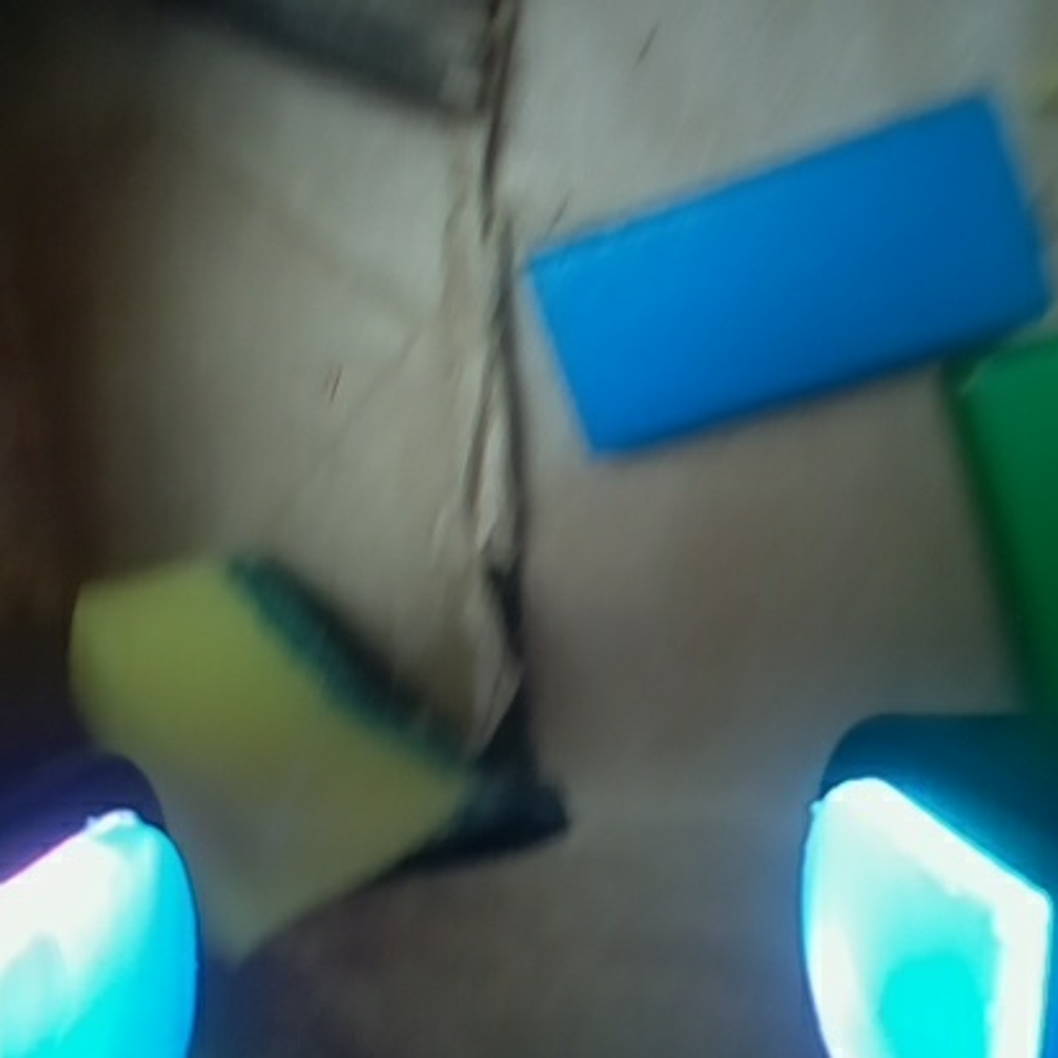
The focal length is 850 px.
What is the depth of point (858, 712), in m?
0.126
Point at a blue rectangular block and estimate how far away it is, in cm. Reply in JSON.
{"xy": [861, 260], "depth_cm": 10.3}
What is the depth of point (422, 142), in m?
0.123
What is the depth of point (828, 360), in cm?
10.7
